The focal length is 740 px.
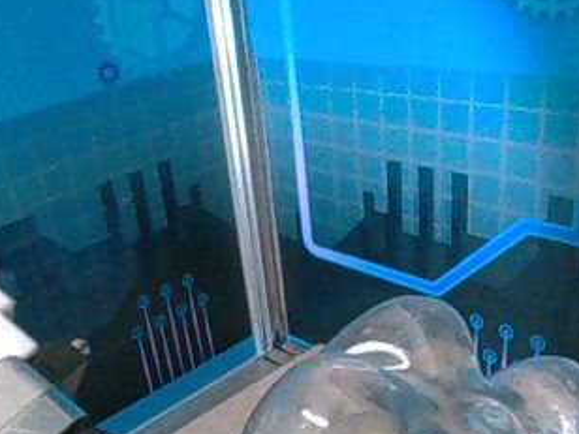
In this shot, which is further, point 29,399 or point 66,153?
point 66,153

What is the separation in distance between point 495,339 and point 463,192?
170 mm

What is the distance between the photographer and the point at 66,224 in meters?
0.852

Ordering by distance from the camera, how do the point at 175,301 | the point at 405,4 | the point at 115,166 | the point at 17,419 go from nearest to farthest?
the point at 17,419 < the point at 405,4 < the point at 115,166 < the point at 175,301

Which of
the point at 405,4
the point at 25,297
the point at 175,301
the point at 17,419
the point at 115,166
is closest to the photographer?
the point at 17,419

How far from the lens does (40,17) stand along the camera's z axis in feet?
2.568

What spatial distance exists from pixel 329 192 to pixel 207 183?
0.167 m

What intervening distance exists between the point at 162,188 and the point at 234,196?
0.397 ft

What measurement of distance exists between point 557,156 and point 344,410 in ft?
2.106

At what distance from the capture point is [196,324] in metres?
1.026

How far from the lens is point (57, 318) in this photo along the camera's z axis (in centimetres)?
86.6

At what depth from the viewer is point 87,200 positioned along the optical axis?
86.5 cm

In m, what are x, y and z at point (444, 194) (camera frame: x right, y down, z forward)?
(0.167, -0.023, 0.819)

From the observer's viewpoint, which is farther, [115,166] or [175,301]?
[175,301]

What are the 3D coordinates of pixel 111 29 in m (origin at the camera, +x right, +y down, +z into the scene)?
(-0.203, -0.213, 0.845)

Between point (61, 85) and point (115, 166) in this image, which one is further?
point (115, 166)

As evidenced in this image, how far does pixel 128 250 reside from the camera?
0.922 m

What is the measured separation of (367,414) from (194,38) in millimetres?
855

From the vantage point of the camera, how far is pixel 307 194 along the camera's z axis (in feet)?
3.206

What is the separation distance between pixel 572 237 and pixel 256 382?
45.1 centimetres

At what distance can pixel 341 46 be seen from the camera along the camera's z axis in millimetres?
858

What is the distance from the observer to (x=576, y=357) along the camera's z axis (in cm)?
76.1

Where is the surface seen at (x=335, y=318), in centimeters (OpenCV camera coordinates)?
(6.3, 14.1, 101.6)
